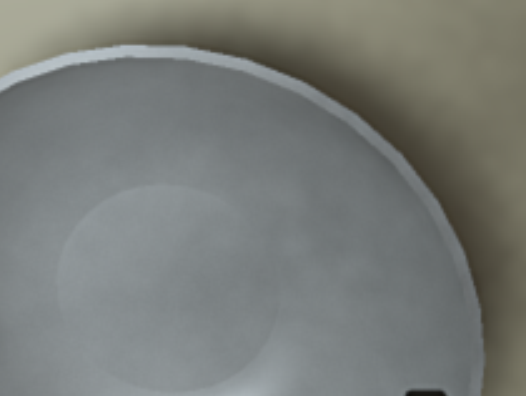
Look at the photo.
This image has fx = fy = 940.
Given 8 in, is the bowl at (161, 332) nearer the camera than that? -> no
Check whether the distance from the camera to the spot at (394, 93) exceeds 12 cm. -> yes
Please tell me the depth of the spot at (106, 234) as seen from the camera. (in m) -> about 0.303 m
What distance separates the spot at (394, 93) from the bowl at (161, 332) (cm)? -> about 10.7 cm
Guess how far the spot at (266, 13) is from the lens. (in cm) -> about 28.6 cm
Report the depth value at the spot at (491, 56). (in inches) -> about 11.4 in
